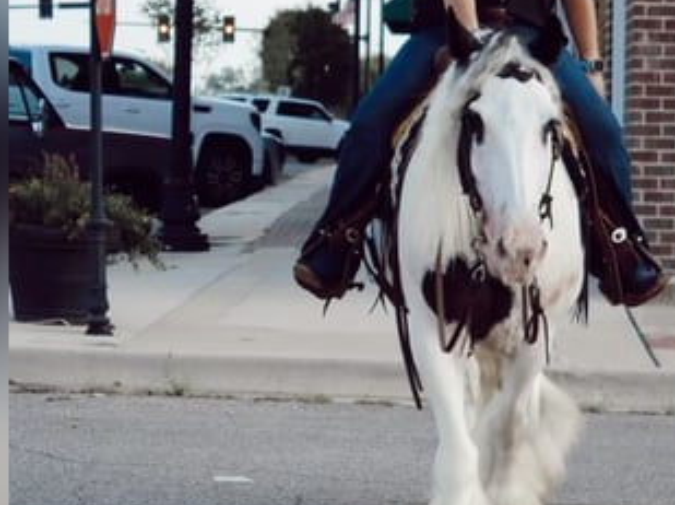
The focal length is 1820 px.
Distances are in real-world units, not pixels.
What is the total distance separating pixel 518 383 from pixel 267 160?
23332mm

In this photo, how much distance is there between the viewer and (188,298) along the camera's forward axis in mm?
13475

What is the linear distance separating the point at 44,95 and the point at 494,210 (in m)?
14.8

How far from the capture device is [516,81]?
4936mm

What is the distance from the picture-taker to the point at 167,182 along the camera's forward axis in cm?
1801

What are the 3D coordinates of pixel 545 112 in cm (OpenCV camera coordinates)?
(57, -38, 493)

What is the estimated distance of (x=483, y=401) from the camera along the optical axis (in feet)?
20.8

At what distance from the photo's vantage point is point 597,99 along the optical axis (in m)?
5.77

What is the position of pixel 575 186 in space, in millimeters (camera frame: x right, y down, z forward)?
(739, -203, 5615)

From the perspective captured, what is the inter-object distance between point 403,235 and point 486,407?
936mm

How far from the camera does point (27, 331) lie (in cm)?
1131

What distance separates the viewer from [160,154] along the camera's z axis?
2033 cm

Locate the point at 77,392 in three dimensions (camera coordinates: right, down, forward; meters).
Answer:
(-1.41, 0.76, 10.03)

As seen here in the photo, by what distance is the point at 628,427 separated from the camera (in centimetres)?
914

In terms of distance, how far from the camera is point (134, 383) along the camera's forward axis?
10.1 meters
